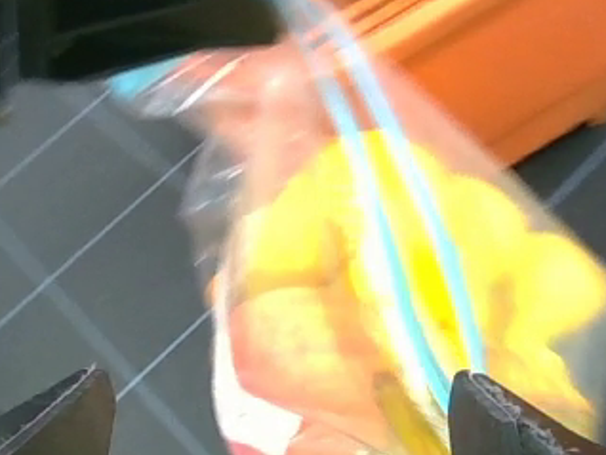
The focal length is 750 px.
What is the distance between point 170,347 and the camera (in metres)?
0.427

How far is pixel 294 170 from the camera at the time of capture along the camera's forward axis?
0.813 ft

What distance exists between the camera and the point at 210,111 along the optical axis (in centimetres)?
26.5

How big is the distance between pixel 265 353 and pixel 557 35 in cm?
19.6

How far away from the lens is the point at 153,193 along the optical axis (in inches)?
19.57

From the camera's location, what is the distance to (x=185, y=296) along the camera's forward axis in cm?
44.5

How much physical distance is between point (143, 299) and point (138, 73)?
221 mm

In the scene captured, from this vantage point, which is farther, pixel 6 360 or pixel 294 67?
pixel 6 360

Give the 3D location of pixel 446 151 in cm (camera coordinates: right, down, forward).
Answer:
(4.5, -2.3, 23.9)

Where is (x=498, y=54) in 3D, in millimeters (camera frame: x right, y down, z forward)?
(82, -72, 322)

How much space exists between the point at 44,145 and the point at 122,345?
0.627ft

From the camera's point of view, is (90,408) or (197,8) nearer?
(90,408)

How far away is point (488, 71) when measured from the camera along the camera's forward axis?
0.328m

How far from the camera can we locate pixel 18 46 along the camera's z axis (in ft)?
0.651

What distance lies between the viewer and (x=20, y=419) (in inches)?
4.24

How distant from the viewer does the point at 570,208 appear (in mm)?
415

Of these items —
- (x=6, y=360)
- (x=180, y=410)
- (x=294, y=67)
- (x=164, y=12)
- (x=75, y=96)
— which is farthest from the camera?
(x=75, y=96)

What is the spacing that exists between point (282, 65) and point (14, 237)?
0.325 metres

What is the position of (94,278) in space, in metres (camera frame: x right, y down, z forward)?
(-0.132, 0.033, 0.469)

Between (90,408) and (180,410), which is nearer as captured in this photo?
(90,408)

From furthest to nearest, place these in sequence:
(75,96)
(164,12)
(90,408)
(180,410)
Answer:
(75,96) → (180,410) → (164,12) → (90,408)

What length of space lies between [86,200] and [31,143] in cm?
8.3

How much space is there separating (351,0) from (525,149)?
18.8 cm
